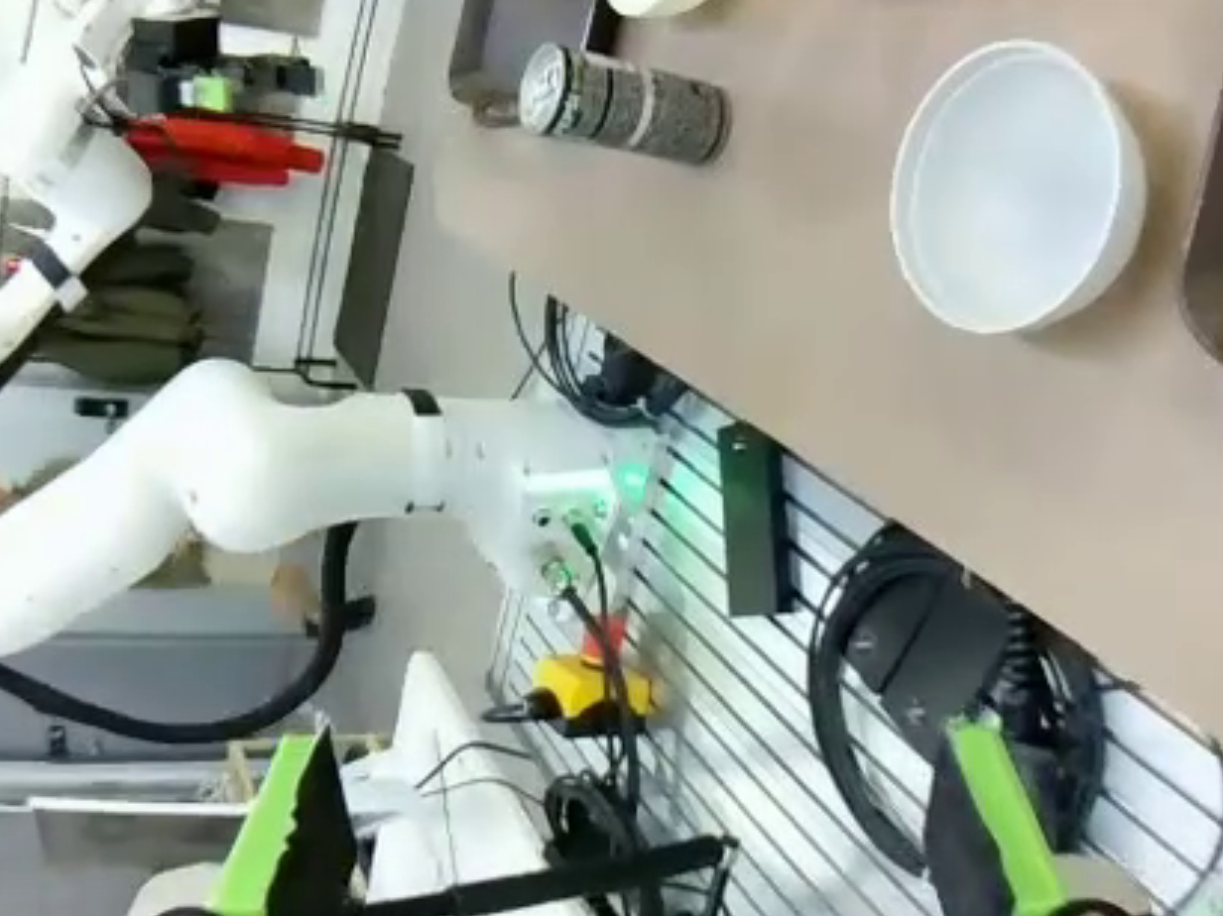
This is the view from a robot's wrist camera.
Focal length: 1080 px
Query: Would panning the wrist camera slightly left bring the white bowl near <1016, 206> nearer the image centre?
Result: No
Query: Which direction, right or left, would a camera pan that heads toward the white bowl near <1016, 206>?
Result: Right
